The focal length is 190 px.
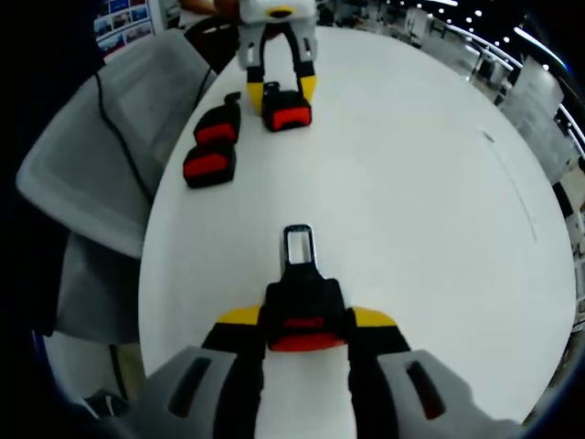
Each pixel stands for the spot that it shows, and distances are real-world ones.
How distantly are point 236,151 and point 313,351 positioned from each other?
20.8 centimetres

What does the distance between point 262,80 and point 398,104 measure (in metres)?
0.229

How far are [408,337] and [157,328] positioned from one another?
212mm

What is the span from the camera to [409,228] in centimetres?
15.8

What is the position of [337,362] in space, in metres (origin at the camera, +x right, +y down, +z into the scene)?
(0.029, 0.100, 0.114)

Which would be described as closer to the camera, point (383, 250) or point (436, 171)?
point (383, 250)

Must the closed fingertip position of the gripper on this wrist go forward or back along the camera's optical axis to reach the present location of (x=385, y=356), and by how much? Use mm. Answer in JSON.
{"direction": "back", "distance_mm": 68}

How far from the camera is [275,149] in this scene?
19.9cm

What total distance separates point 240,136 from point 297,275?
0.177 metres

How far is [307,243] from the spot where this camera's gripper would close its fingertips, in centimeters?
5.5

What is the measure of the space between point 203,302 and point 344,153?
0.198m

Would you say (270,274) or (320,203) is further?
(320,203)

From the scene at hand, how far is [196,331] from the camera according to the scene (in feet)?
0.401

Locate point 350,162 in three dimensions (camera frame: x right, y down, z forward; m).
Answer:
(0.054, -0.065, 0.190)

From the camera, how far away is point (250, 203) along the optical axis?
0.557 ft

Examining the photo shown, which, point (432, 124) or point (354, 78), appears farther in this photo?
point (354, 78)

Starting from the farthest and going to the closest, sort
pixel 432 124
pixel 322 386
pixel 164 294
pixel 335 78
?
pixel 335 78 > pixel 432 124 > pixel 164 294 > pixel 322 386

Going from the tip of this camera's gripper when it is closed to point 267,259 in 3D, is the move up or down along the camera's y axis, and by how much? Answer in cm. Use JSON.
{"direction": "up", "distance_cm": 3.5}

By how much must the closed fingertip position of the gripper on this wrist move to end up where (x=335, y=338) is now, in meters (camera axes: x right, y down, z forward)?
(0.018, 0.008, -0.022)

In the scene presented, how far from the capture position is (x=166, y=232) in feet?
0.520

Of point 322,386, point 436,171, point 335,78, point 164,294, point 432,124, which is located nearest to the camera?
point 322,386

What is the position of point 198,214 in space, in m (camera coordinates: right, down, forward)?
(-0.094, -0.010, 0.166)

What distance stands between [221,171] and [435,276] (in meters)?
0.217

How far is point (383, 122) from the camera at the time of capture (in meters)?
0.227

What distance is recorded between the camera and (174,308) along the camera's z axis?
5.08 inches

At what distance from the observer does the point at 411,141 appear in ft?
0.695

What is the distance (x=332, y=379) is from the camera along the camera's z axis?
0.108m
